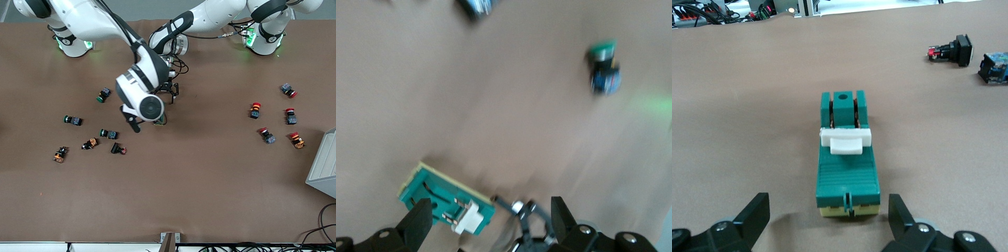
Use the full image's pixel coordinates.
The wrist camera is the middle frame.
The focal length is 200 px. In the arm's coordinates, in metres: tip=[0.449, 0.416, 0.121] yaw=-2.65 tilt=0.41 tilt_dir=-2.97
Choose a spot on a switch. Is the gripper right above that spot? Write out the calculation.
Switch: at (444, 202)
Where the gripper would land: (462, 152)
Error right in the image ~ -0.031 m
Error up in the image ~ -0.039 m
Image right, in the arm's axes = (cos(yaw), sin(yaw)) = (cos(-2.65), sin(-2.65)) = (-0.882, -0.472)
Image up, in the arm's axes = (-sin(yaw), cos(yaw)) = (0.472, -0.882)
Move = error right * image right + error up * image up = -0.031 * (-0.882, -0.472) + (-0.039) * (0.472, -0.882) = (0.009, 0.049) m
New position = tip + move = (0.449, 0.416) + (0.009, 0.049) = (0.458, 0.465) m
Length of the move = sqrt(0.009**2 + 0.049**2) = 0.050 m
Lined up (within 0.02 m)? 0.050 >= 0.02, so no
